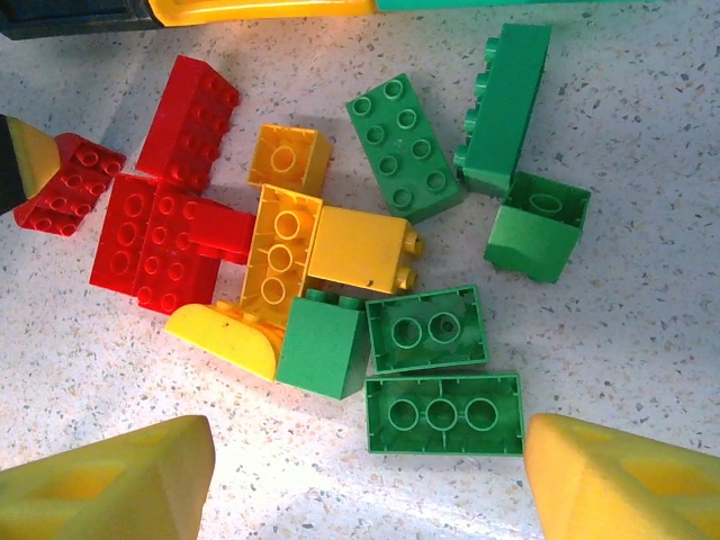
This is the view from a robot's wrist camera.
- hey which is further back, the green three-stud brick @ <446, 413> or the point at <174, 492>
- the green three-stud brick @ <446, 413>
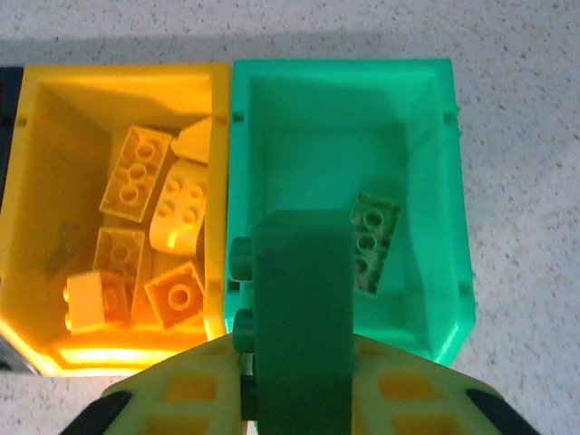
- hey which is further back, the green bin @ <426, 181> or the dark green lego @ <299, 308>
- the green bin
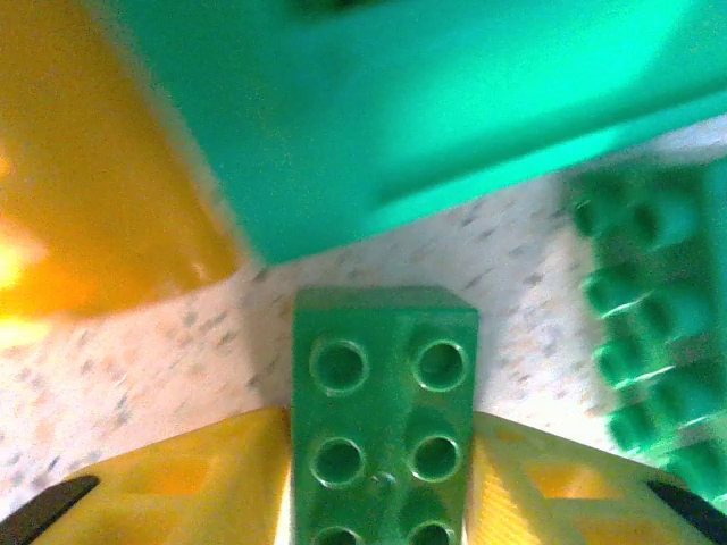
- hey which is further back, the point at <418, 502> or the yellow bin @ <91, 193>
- the point at <418, 502>
